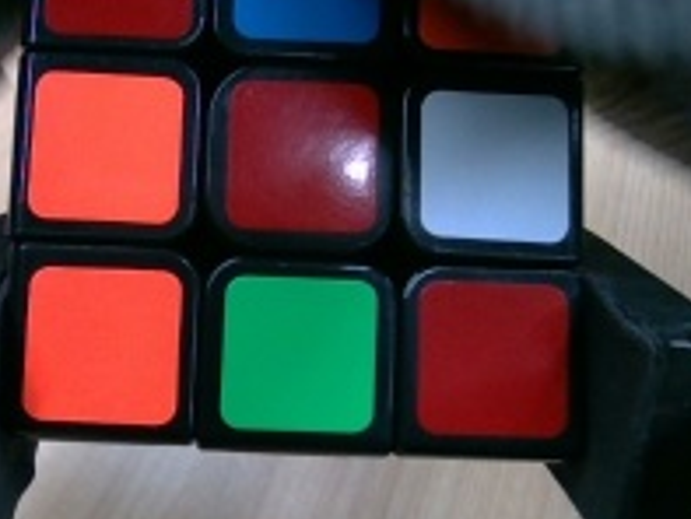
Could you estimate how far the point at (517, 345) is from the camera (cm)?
~8.8 cm.
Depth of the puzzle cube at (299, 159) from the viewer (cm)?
~8.6 cm.
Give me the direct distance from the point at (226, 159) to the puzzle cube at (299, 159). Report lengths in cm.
~0.8 cm.
